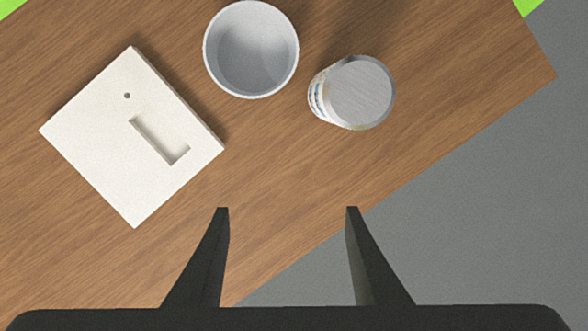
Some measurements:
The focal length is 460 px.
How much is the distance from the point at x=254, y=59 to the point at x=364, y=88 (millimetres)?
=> 155 mm.
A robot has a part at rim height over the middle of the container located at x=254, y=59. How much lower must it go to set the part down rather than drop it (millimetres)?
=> 54 mm.
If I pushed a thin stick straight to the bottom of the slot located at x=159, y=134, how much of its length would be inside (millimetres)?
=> 12 mm.
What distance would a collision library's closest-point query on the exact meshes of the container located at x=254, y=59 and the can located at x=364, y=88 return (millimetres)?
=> 20 mm.
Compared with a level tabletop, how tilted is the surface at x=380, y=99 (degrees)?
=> 0°.
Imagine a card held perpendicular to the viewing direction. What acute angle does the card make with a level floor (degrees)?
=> 9°.
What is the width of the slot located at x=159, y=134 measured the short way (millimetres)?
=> 27 mm.
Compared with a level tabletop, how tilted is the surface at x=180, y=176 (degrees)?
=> 0°.
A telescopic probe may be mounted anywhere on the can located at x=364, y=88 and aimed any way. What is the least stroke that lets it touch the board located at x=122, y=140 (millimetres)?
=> 92 mm.
